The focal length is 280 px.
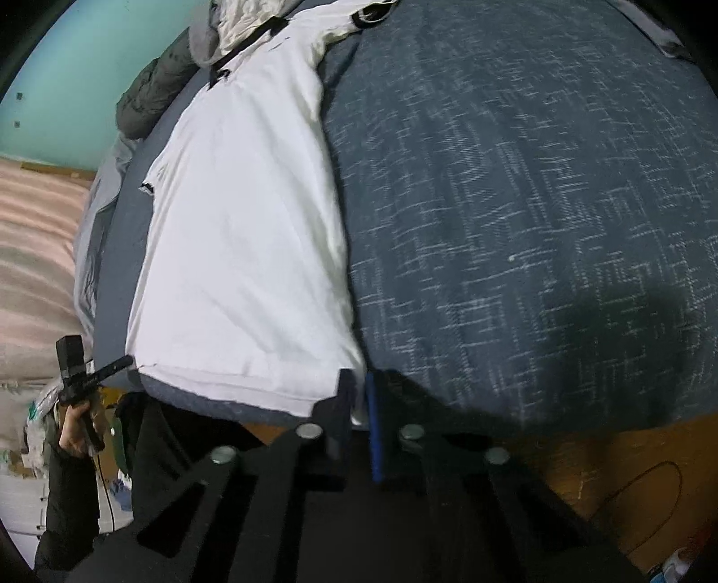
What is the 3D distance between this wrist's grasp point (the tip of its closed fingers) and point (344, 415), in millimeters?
33

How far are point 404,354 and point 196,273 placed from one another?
0.236m

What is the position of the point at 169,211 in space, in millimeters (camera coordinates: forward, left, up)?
(348, 303, 150)

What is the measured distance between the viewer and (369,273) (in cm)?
14.3

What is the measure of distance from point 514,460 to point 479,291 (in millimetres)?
67

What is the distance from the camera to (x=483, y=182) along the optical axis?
0.111 meters

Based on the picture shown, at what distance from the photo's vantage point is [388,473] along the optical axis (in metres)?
0.068

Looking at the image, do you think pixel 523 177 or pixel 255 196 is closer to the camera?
pixel 523 177

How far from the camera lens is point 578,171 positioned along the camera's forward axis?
0.084m

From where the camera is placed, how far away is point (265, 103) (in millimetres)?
247

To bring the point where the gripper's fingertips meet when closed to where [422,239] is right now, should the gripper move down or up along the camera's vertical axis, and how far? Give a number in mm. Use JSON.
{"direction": "up", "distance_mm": 68}

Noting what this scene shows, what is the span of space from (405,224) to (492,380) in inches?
3.32

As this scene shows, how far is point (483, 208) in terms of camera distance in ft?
0.359

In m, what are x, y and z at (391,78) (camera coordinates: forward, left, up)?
(0.164, -0.026, 0.181)

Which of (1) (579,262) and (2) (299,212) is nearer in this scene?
(1) (579,262)

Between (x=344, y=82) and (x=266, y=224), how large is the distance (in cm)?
15.8

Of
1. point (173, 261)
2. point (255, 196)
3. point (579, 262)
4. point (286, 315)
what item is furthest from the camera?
point (173, 261)

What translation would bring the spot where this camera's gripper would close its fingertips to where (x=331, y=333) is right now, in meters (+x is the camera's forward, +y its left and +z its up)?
(0.022, 0.016, 0.021)

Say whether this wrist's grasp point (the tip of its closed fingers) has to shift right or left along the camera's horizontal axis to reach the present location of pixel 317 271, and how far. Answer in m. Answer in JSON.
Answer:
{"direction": "left", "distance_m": 0.026}

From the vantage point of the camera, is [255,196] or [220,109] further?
[220,109]

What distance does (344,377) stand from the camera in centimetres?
12.4

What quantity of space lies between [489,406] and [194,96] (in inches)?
35.53

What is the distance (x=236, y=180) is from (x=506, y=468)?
29.7 cm

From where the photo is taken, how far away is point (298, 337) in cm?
16.9

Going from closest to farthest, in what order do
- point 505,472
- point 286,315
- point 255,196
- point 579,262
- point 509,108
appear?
1. point 505,472
2. point 579,262
3. point 509,108
4. point 286,315
5. point 255,196

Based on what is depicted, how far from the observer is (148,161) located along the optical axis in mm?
623

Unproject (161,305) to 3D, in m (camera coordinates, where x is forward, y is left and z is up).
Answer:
(0.295, 0.258, 0.001)
